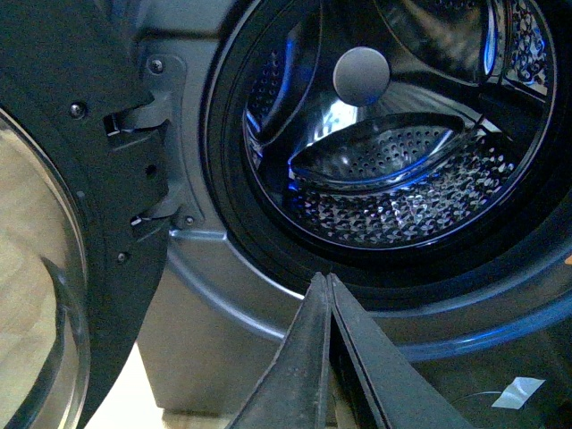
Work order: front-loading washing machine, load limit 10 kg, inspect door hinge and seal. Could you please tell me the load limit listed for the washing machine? 10 kg
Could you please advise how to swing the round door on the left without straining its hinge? Move it gently by its rim.
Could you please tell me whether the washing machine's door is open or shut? The washing machine's door is open.
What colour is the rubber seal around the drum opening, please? The rubber seal is black.
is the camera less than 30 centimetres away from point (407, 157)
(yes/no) No
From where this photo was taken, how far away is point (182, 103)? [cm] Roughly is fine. 28 centimetres
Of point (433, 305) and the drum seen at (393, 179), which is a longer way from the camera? The drum seen at (393, 179)
